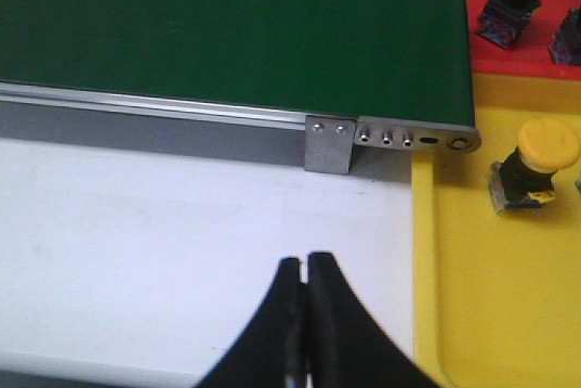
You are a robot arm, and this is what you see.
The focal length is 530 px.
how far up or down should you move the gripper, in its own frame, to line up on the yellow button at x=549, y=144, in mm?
Down: 41 millimetres
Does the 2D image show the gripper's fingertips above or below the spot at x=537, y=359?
Above
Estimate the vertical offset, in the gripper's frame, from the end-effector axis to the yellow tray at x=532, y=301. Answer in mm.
Down: 143 millimetres
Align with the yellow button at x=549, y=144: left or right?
Right
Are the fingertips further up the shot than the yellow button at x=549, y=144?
No
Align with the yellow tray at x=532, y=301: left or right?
Right
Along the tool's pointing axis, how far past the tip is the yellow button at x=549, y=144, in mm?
212 millimetres
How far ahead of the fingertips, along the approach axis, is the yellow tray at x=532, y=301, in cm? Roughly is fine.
20 centimetres
